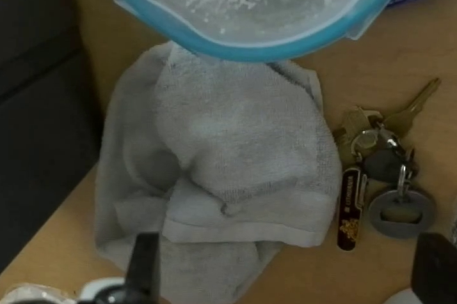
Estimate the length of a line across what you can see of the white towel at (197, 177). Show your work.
Physical size ≈ 17.7 cm
Edge pixels: (99, 161), (336, 200)
Apparent size = √((336 - 99)² + (200 - 161)²) = 240 px
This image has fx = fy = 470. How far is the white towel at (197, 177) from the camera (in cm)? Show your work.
Depth = focal length · physical size / apparent size = 470 · 17.7 / 240 = 34.7 cm
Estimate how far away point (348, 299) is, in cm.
40.1
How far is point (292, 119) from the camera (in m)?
0.31
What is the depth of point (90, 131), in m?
0.36
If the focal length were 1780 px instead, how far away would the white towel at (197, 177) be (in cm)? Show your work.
Depth = focal length · physical size / apparent size = 1780 · 17.7 / 240 = 131.3 cm
